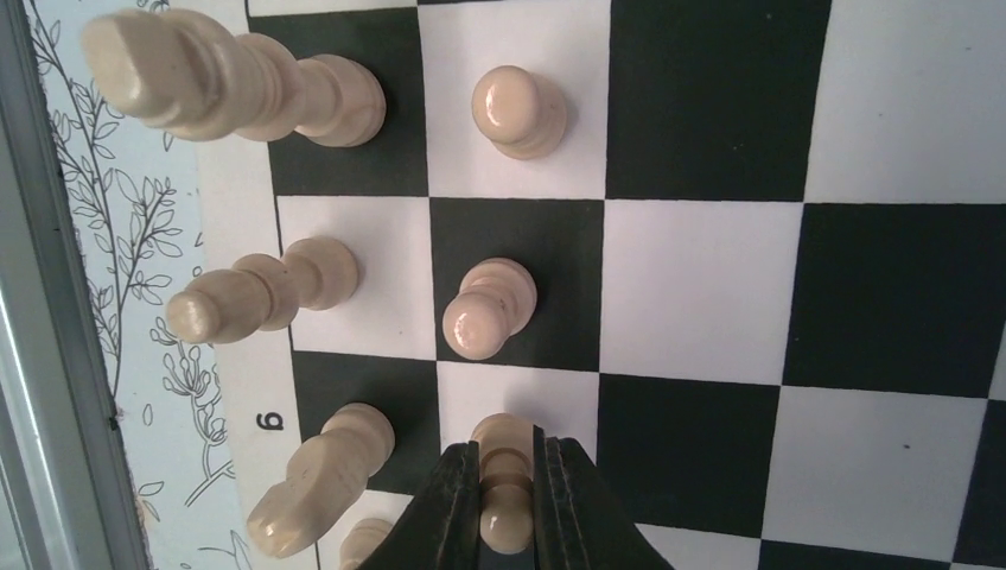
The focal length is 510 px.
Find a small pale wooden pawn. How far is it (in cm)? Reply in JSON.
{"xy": [242, 299], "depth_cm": 8.4}
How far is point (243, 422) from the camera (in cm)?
13.3
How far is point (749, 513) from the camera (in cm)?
11.2
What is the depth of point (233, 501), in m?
0.143
